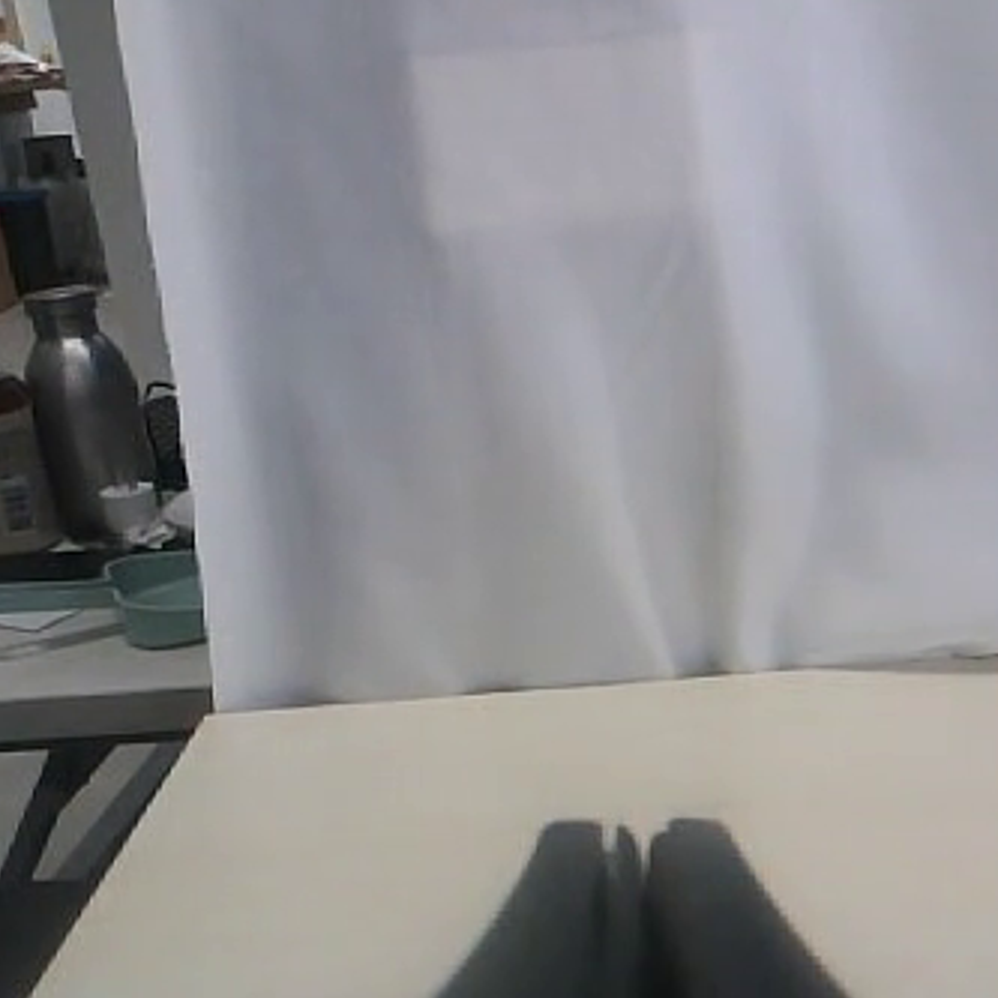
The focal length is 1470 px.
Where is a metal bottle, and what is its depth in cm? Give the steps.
Position in the image: (82, 385)
Opposite edges: (38, 423), (137, 401)
Apparent span = √((137 - 38)² + (423 - 401)²) = 101 px
Physical span ≈ 7.1 cm
Distance from the camera = focal length · physical span / apparent span = 1470 · 7.1 / 101 = 103.3 cm
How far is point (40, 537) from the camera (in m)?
1.086
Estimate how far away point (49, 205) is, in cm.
488.6
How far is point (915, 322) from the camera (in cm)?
65.1
